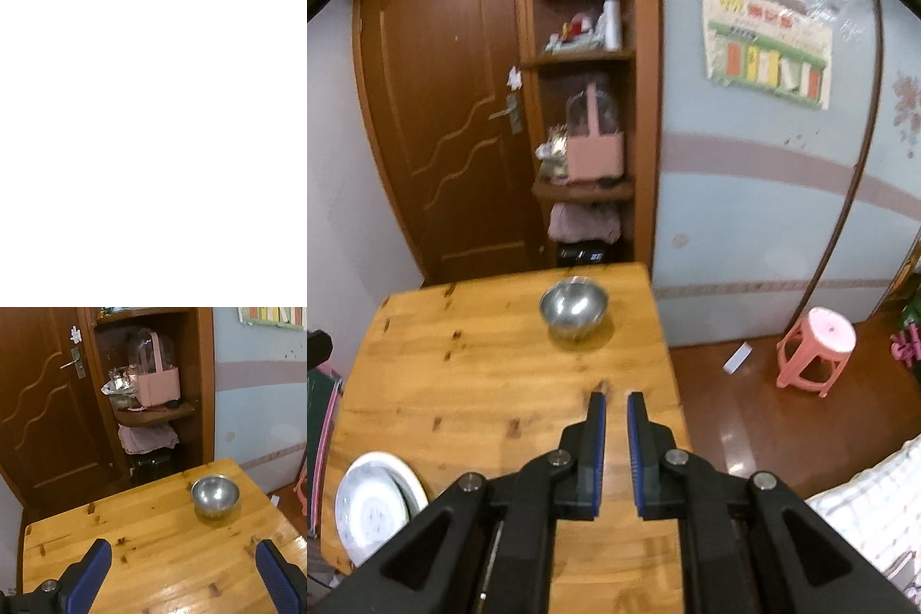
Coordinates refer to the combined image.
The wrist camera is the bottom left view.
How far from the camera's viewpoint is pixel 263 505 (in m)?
0.475

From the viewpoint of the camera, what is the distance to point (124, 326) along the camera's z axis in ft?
3.498

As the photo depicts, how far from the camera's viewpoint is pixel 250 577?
1.128ft

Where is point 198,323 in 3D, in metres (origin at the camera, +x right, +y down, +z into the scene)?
(0.129, -0.450, 0.587)

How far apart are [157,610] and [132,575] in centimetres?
9.4

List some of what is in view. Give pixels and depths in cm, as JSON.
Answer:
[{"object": "small steel bowl", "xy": [215, 495], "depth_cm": 48.9}]

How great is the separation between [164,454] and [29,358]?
0.992 m

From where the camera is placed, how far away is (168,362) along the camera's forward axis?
0.826 meters

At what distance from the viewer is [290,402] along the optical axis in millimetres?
905

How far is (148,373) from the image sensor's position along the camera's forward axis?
0.828m

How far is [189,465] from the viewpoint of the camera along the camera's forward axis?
1.101m

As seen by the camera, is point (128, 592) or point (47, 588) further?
point (128, 592)

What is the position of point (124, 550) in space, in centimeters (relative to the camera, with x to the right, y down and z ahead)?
(-6.9, 19.9, 44.8)

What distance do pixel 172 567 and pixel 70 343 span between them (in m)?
1.220

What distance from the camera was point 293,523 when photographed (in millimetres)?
1098

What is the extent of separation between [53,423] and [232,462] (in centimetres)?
113.0

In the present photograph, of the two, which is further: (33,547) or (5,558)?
(5,558)

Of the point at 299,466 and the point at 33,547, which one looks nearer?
the point at 33,547
